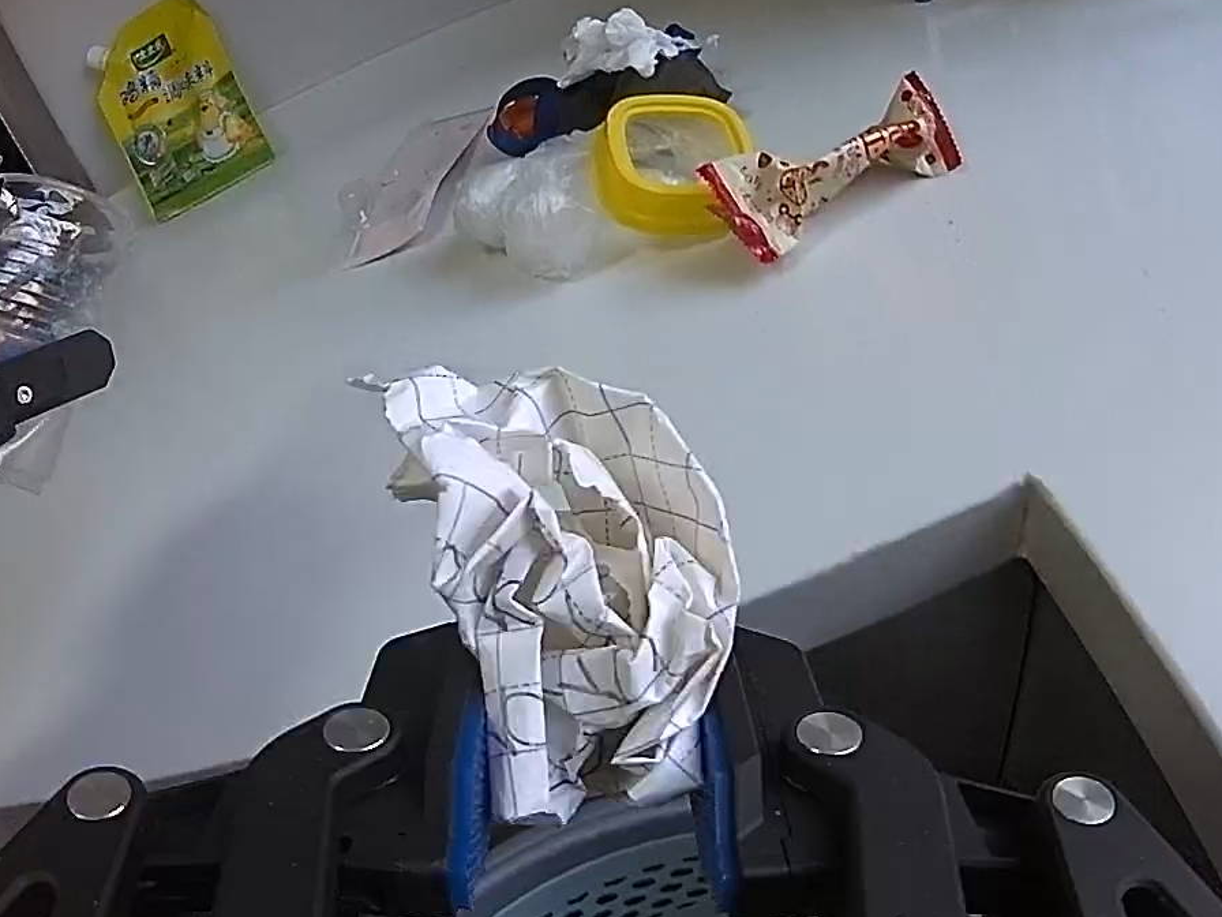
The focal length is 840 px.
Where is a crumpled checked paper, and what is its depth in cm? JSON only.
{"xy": [585, 528], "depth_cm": 9.8}
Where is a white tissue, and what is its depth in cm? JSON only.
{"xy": [619, 44], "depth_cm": 40.2}
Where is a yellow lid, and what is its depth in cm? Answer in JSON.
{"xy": [670, 167], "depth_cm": 33.8}
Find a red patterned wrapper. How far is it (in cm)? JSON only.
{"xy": [838, 167], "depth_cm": 30.4}
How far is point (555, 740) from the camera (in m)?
0.086
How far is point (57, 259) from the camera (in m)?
0.218
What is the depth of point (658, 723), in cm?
8.3
